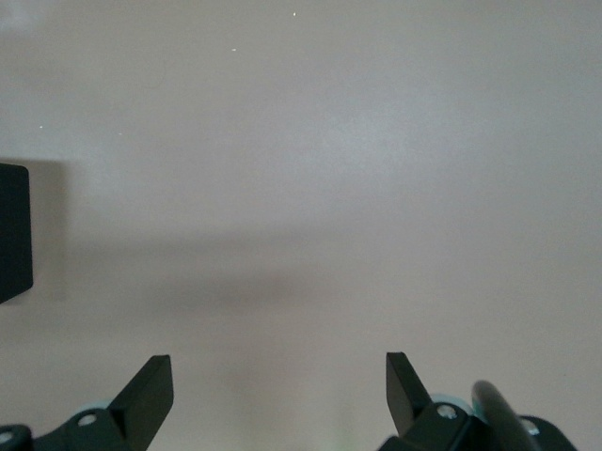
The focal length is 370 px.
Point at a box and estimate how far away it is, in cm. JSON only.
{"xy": [15, 229], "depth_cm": 60.8}
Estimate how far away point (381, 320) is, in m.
0.653
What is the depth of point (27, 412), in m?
0.702
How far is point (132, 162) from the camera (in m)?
0.630
